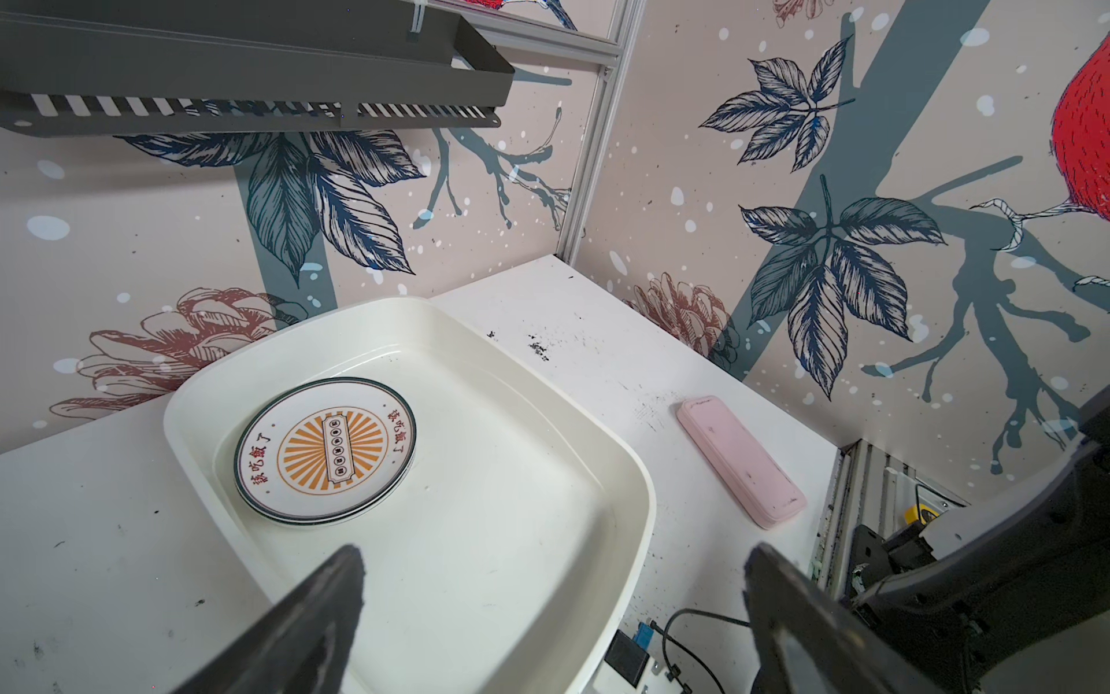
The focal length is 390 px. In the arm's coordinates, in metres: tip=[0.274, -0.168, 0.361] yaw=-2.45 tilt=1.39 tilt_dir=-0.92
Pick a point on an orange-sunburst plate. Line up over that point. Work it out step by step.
Orange-sunburst plate: at (327, 447)
Going straight down, the gripper lands: below the picture
Error right in the picture ≈ -0.196 m
Error up in the picture ≈ 0.249 m
Picture right, in the arm's axes = (cos(yaw), sin(yaw)) = (cos(-2.45), sin(-2.45)) = (-0.770, -0.638)
Picture up, in the arm's axes = (-sin(yaw), cos(yaw)) = (0.638, -0.770)
Move = error right × picture right + error up × picture up = -0.196 × (-0.770, -0.638) + 0.249 × (0.638, -0.770) = (0.310, -0.067) m
Target = tip + move = (0.274, -0.168) + (0.310, -0.067) = (0.584, -0.235) m
Length of the move = √(0.310² + (-0.067)²) = 0.317 m
Already lined up (within 0.02 m)? 0.317 ≥ 0.02, so no
